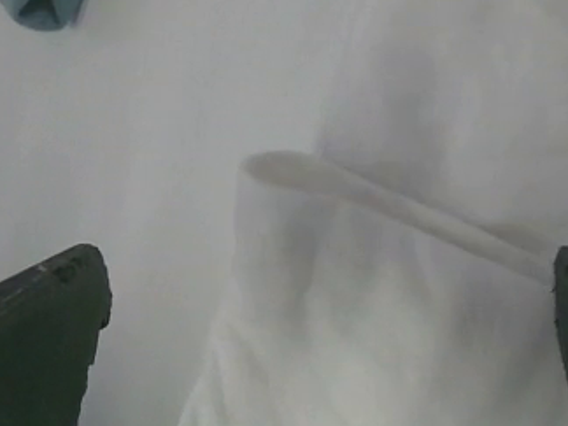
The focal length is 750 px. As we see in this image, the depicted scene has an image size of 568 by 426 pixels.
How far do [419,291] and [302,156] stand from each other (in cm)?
5.2

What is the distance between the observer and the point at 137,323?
268 mm

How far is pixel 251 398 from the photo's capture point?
207 mm

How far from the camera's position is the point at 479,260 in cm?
16.6

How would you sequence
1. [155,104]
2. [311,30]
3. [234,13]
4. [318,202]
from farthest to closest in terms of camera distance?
[155,104], [234,13], [311,30], [318,202]

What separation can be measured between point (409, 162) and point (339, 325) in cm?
4.5

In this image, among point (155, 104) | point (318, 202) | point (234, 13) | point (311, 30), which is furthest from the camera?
point (155, 104)

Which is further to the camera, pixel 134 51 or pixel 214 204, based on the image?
pixel 134 51

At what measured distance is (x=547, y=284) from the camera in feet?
0.52

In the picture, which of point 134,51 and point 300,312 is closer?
point 300,312

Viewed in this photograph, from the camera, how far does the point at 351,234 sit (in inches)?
7.22

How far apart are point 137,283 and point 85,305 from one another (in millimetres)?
128

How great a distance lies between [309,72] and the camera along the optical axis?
0.697ft

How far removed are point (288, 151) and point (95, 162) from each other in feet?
0.34

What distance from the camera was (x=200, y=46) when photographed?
248 mm

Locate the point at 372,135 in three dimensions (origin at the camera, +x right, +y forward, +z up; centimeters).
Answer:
(2.4, 19.5, 2.0)

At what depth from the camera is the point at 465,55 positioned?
17.6 cm

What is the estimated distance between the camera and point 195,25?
0.820ft

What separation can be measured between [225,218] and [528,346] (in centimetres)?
10.7

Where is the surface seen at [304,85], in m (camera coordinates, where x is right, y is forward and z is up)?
(0.006, 0.214, 0.037)

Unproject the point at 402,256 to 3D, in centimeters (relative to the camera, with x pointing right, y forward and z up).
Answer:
(2.8, 17.6, -1.0)

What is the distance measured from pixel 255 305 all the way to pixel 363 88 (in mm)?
64

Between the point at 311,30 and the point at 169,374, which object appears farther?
the point at 169,374
